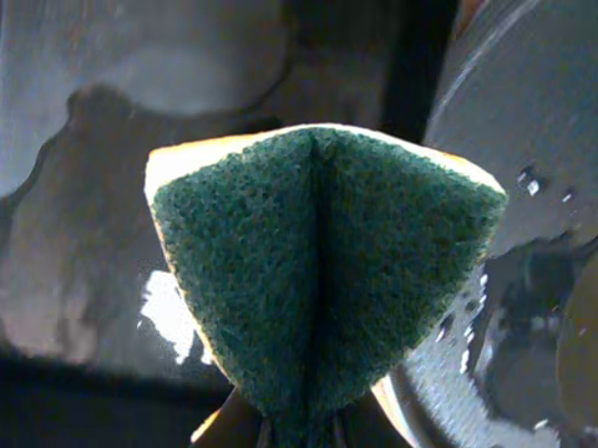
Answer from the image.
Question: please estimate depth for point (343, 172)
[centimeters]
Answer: 7.1

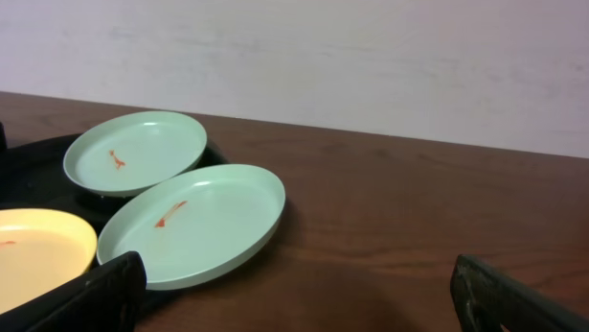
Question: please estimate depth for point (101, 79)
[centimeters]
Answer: 60.8

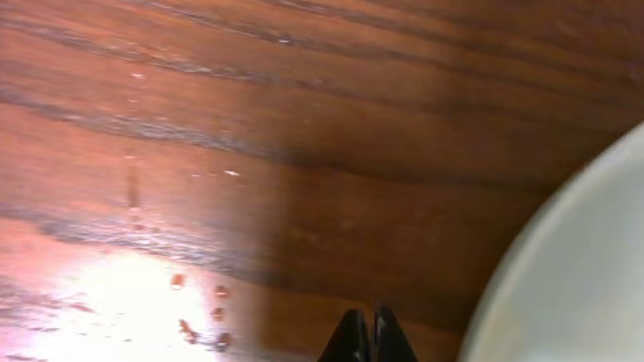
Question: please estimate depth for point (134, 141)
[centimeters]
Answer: 10.3

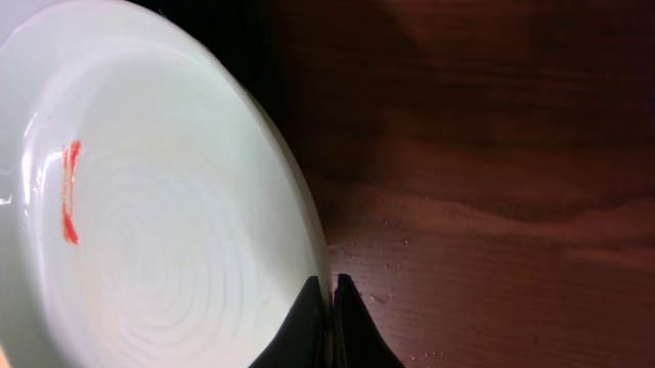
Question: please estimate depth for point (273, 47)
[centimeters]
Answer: 17.7

